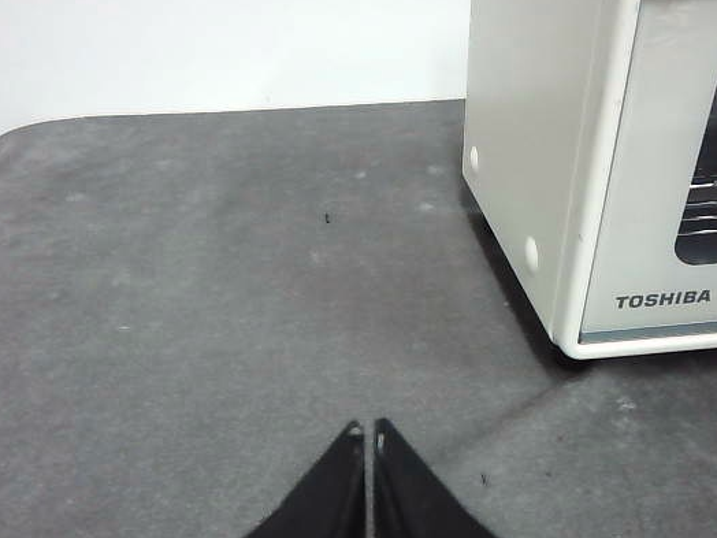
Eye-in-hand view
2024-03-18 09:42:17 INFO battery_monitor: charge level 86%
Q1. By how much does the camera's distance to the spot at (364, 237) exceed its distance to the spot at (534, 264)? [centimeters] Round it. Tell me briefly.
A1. The extra depth of the spot at (364, 237) over the spot at (534, 264) is 14 centimeters.

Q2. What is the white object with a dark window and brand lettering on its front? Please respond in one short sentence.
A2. It appears to be a Toshiba toaster oven.

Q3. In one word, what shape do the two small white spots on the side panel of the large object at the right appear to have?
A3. Oval

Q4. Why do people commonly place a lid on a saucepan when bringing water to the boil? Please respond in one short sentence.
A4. A lid retains heat, so the water boils sooner.

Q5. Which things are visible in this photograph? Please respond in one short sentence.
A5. A white toaster oven, a mottled grey surface, a white background and the dark tips of a gripper are visible.

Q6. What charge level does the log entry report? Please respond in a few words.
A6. 86%

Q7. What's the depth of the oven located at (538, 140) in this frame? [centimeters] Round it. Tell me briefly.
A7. In camera coordinates, the oven located at (538, 140) has a depth of 28 centimeters.

